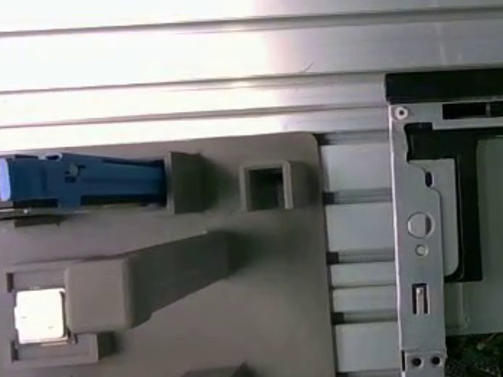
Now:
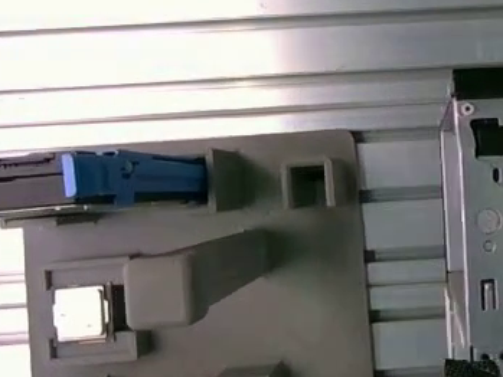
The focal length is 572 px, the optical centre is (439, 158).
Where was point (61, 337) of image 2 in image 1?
[22, 339]
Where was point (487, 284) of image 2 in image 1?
[419, 288]
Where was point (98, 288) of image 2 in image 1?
[60, 290]
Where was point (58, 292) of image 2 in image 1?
[19, 295]
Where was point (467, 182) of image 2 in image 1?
[399, 186]
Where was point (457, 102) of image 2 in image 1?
[391, 106]
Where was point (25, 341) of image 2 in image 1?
out of view
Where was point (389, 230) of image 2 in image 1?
[352, 232]
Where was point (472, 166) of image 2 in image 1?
[403, 170]
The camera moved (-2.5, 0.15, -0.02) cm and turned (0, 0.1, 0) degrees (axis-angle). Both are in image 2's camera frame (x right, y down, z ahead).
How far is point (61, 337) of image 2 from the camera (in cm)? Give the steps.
In image 1: (22, 339)
Lens distortion: too large to triangulate
Depth by eye ≈ 35.1 cm
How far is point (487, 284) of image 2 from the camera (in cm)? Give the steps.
In image 1: (419, 288)
Lens distortion: small
Without the rotation = (419, 288) rotated by (0, -0.1, 0) degrees = (418, 288)
Parallax in x = 418 − 487 = -69 px
Pixels from centre = 418 − 439 = -21 px
Depth = (focal length × move right − pixels from centre × move ahead) / parallax = (572 × (-2.5) − (-21) × (-0.02)) / (-69) = (-1430 − 0.42) / (-69) = -1430.42 / (-69) = 20.7 cm
